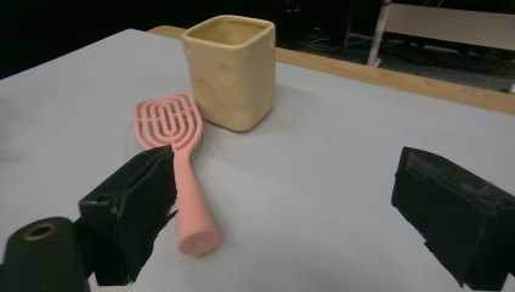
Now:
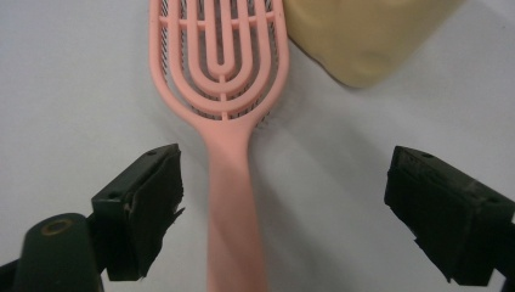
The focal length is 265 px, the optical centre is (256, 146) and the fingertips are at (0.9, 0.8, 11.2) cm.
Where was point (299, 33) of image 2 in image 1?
[207, 114]
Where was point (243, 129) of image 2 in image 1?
[185, 153]
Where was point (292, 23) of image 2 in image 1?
[203, 112]
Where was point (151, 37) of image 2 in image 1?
[135, 126]
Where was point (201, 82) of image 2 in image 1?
[161, 138]
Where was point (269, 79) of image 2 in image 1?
[194, 130]
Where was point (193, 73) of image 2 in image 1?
[157, 135]
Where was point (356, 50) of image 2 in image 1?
[230, 109]
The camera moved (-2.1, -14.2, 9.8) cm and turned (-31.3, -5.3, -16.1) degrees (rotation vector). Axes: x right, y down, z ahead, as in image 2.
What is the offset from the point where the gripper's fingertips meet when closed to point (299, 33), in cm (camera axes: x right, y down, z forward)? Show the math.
Match in image 1: (207, 114)
Lens distortion: small
Corrected for the turn = (207, 114) rotated by (31.3, 5.3, 16.1) degrees = (260, -72)
Disparity in y = -72 − 33 = -105 px
Pixels from centre = -72 − 146 = -218 px
Depth = (focal length × move down − pixels from centre × move ahead) / disparity = (265 × (-14.2) − (-218) × 9.8) / (-105) = (-3763 − (-2136.4)) / (-105) = -1626.6 / (-105) = 15.5 cm
Right of the camera = (x − centre x) × depth / focal length = (299 − 256) × 15.5 / 265 = 2.5 cm
Down from the camera = (y − centre y) × depth / focal length = (33 − 146) × 15.5 / 265 = -6.6 cm
From the fingertips = (right, down, depth) − fingertips = (2.5, -6.6, 15.5) − (0.9, 0.8, 11.2) = (1.6, -7.4, 4.3) cm
Between the fingers? no
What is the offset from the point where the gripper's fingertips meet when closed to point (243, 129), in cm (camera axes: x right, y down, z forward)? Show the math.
Match in image 1: (185, 153)
Lens distortion: small
Corrected for the turn = (185, 153) rotated by (31.3, 5.3, 16.1) degrees = (225, -23)
Disparity in y = -23 − 129 = -152 px
Pixels from centre = -23 − 146 = -169 px
Depth = (focal length × move down − pixels from centre × move ahead) / disparity = (265 × (-14.2) − (-169) × 9.8) / (-152) = (-3763 − (-1656.2)) / (-152) = -2106.8 / (-152) = 13.9 cm
Right of the camera = (x − centre x) × depth / focal length = (243 − 256) × 13.9 / 265 = -0.7 cm
Down from the camera = (y − centre y) × depth / focal length = (129 − 146) × 13.9 / 265 = -0.9 cm
From the fingertips = (right, down, depth) − fingertips = (-0.7, -0.9, 13.9) − (0.9, 0.8, 11.2) = (-1.6, -1.7, 2.7) cm
Between the fingers? no
